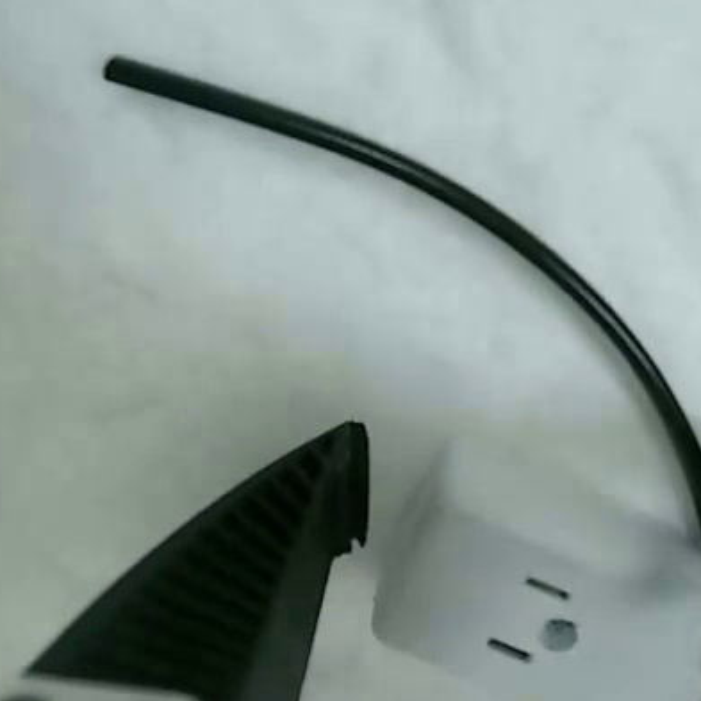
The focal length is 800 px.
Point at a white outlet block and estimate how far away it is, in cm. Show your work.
Pixel: (527, 582)
Edges: (508, 697), (600, 496)
Size in pixels = sqrt((600 - 508)**2 + (697 - 496)**2) = 221 px
Physical size ~ 3.5 cm
Distance = focal length * physical size / size in pixels = 800 * 3.5 / 221 = 12.7 cm
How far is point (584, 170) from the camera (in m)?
0.117
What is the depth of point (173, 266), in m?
0.127
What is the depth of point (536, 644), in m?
0.124
